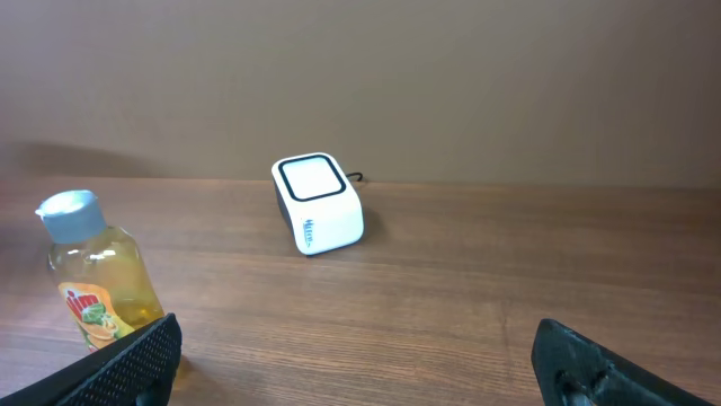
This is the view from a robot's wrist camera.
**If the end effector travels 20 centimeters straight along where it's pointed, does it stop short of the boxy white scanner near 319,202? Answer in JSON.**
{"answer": true}

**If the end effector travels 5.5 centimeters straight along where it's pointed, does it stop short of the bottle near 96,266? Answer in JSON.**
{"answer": true}

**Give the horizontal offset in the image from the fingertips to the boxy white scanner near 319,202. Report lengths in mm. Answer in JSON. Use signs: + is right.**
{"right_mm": -47}

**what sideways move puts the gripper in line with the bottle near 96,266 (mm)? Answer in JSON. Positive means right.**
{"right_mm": -175}

